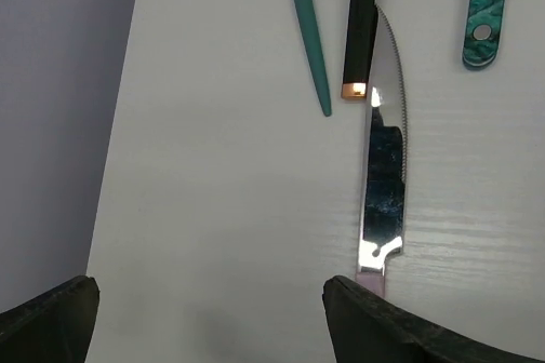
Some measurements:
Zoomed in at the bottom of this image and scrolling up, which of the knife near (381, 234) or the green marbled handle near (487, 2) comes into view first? the knife
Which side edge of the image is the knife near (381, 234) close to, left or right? right
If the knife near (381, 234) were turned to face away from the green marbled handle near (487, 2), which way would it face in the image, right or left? left
